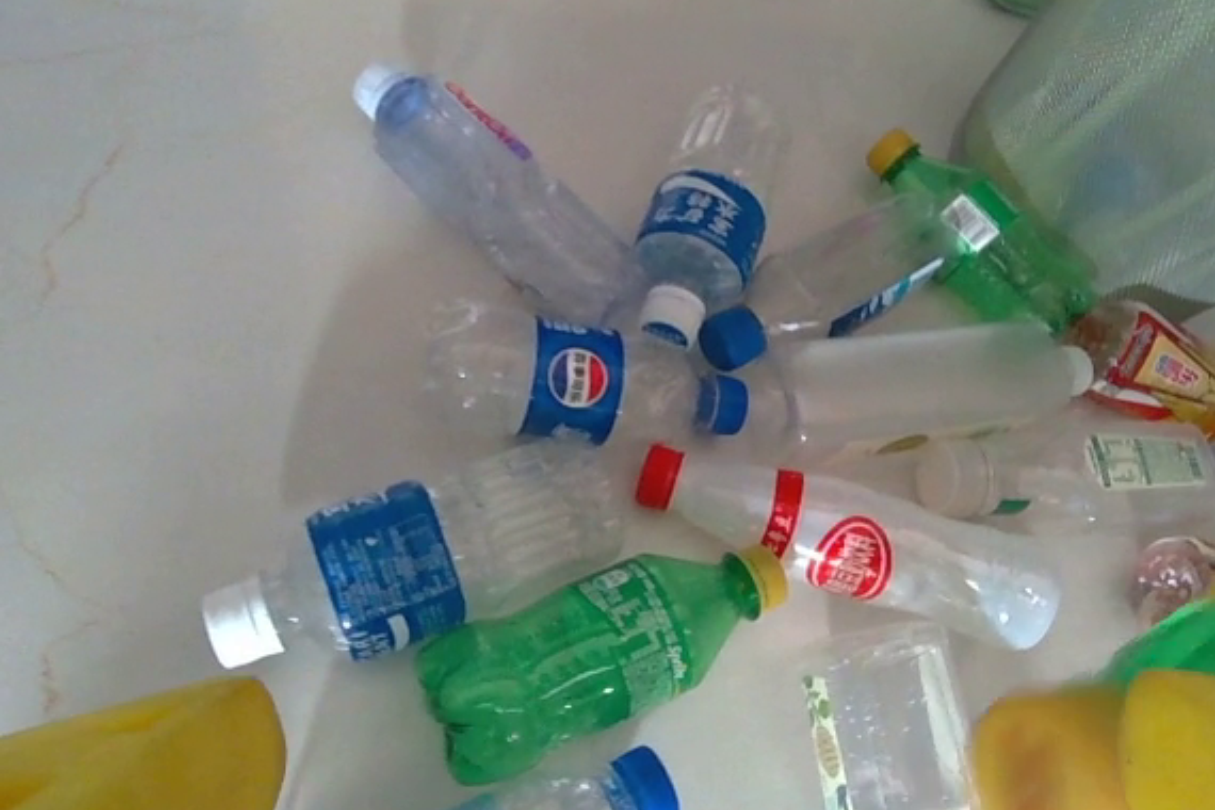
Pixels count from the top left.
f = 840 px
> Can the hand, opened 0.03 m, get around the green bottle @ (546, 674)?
no
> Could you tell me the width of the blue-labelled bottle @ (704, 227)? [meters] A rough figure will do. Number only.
0.06
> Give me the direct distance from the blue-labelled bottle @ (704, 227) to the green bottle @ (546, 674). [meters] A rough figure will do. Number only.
0.22
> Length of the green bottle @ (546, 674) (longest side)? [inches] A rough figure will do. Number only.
6
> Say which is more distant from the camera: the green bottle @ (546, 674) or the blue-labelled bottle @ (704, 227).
blue-labelled bottle
